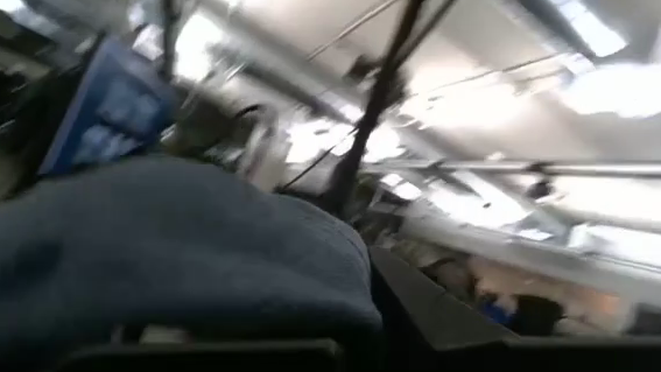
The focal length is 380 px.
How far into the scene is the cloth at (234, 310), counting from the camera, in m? 0.067 meters
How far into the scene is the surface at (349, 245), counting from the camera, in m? 0.084 meters
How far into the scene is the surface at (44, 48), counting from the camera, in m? 4.415 meters
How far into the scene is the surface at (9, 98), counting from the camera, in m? 4.497 meters
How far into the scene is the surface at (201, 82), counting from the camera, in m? 4.589 meters
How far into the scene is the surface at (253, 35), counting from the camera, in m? 4.163 meters
